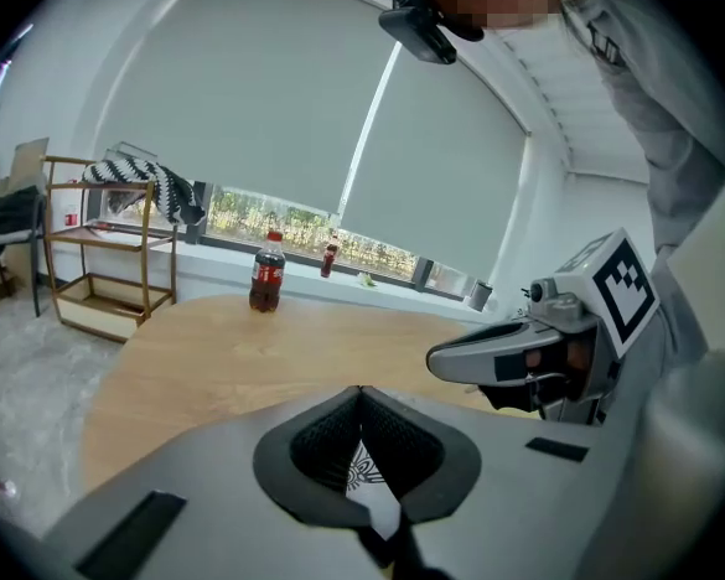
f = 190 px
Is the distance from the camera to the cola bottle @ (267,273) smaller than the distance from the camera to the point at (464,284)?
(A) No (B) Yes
B
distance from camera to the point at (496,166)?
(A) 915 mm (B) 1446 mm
B
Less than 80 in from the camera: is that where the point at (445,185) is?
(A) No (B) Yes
B
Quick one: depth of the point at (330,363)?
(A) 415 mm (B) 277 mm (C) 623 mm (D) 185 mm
B
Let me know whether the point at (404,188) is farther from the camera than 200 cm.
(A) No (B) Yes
A
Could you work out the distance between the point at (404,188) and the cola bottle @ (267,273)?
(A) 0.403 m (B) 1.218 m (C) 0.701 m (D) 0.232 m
B
